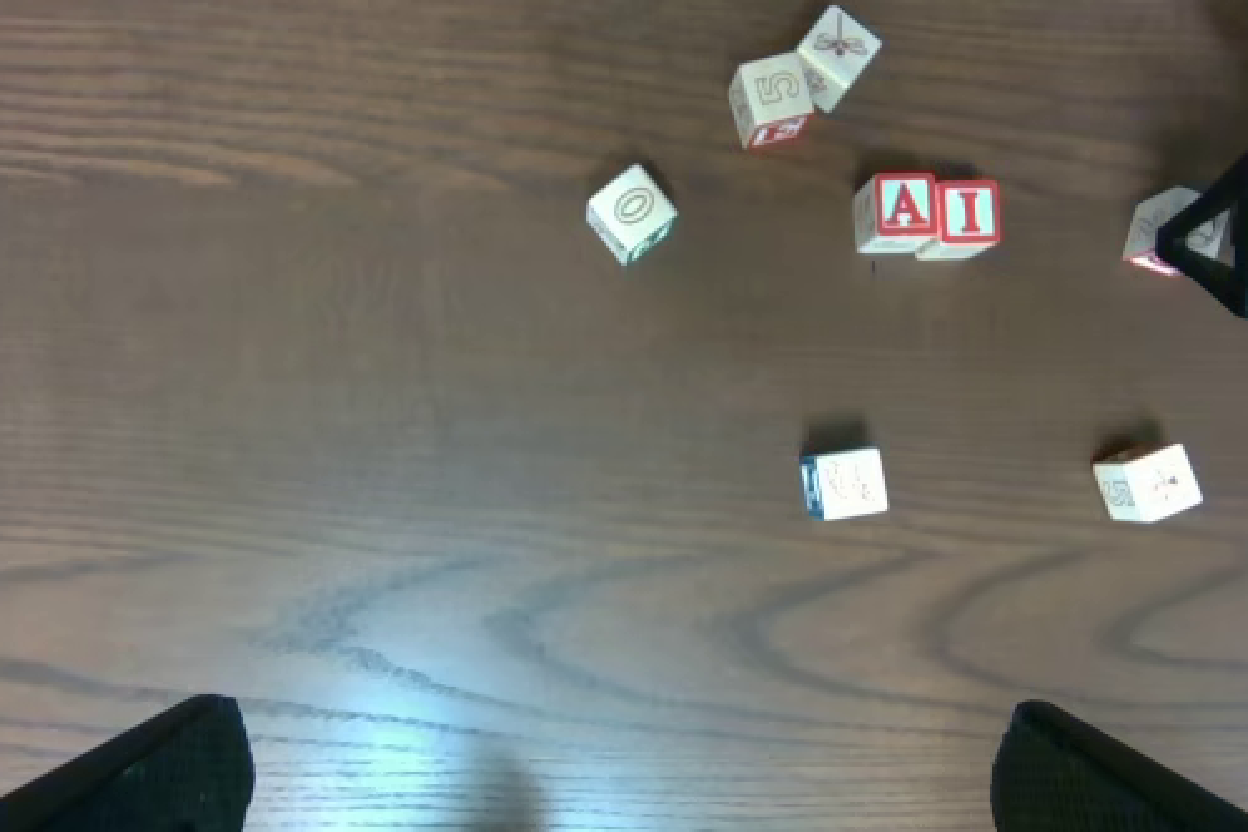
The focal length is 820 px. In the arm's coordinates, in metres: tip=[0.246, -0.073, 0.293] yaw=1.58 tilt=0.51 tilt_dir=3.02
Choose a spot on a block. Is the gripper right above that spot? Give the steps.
Block: pixel (627, 209)
Going straight down, the gripper lands at: (566, 550)
Offset right in the picture: about 0.025 m
Offset up in the picture: about 0.159 m
Picture right, in the arm's axes = (cos(yaw), sin(yaw)) = (cos(1.58), sin(1.58)) = (-0.009, 1.000)
Picture up, in the arm's axes = (-sin(yaw), cos(yaw)) = (-1.000, -0.009)
Move = offset right * picture right + offset up * picture up = 0.025 * (-0.009, 1.000) + 0.159 * (-1.000, -0.009) = (-0.159, 0.024) m
New position = tip + move = (0.246, -0.073) + (-0.159, 0.024) = (0.087, -0.049) m
Length of the move = sqrt((-0.159)^2 + 0.024^2) = 0.161 m
Lined up (within 0.02 m)? 0.161 >= 0.02, so no
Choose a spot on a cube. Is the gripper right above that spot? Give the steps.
Cube: pixel (773, 109)
Going straight down, the gripper lands at: (566, 550)
Offset right in the picture: about 0.092 m
Offset up in the picture: about 0.208 m
Picture right, in the arm's axes = (cos(yaw), sin(yaw)) = (cos(1.58), sin(1.58)) = (-0.009, 1.000)
Picture up, in the arm's axes = (-sin(yaw), cos(yaw)) = (-1.000, -0.009)
Move = offset right * picture right + offset up * picture up = 0.092 * (-0.009, 1.000) + 0.208 * (-1.000, -0.009) = (-0.209, 0.090) m
New position = tip + move = (0.246, -0.073) + (-0.209, 0.090) = (0.037, 0.017) m
Length of the move = sqrt((-0.209)^2 + 0.090^2) = 0.228 m
Lined up (within 0.02 m)? 0.228 >= 0.02, so no
